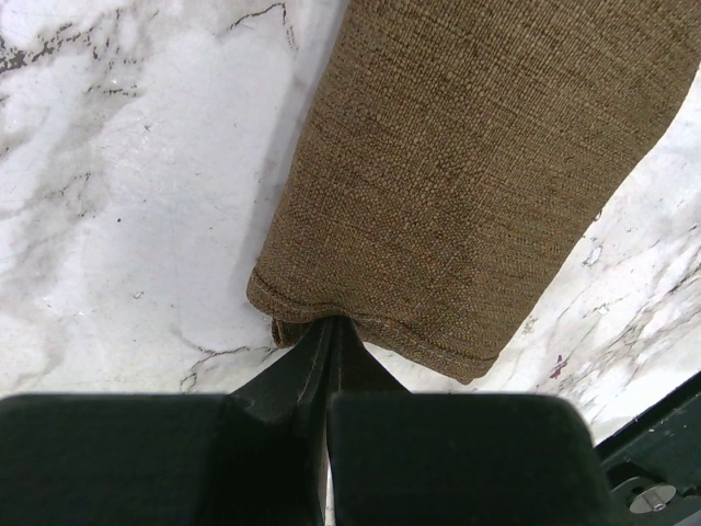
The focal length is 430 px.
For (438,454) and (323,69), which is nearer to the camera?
(438,454)

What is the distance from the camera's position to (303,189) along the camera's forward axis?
0.11 metres

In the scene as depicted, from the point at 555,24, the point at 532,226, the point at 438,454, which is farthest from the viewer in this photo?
the point at 532,226

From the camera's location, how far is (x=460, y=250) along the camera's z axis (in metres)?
0.12

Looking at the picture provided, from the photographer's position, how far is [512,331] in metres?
0.14

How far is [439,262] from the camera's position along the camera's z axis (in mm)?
121

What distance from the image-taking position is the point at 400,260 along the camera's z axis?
121 mm

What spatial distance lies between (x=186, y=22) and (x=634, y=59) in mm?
106

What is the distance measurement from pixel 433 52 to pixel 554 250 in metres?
0.07

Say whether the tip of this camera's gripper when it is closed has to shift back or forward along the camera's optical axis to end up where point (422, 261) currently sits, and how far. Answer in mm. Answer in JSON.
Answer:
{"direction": "back", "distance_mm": 28}

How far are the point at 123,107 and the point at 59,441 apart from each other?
9.9 centimetres

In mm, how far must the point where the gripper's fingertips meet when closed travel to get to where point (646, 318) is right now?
139

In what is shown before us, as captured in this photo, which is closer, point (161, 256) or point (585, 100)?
point (585, 100)

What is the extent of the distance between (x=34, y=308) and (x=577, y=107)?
164 millimetres

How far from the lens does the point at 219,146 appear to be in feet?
0.38

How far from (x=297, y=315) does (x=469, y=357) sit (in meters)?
0.06

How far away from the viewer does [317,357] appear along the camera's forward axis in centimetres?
10.2

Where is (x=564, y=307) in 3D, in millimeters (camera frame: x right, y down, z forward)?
(85, 16, 172)

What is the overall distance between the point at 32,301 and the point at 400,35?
0.426 ft

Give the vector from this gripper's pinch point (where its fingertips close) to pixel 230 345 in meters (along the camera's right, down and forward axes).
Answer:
(-0.037, 0.009, 0.003)

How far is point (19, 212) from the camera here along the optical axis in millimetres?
115

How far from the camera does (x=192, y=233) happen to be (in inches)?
5.03

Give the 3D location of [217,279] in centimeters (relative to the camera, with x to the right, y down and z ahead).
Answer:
(-4.4, 0.4, 13.7)

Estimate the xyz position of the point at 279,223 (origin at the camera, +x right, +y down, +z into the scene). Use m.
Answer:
(-0.020, -0.012, 0.118)

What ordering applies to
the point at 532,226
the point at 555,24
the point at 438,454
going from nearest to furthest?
the point at 438,454
the point at 555,24
the point at 532,226

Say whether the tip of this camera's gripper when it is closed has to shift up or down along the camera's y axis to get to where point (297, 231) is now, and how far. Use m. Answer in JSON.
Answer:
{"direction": "up", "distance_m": 0.029}
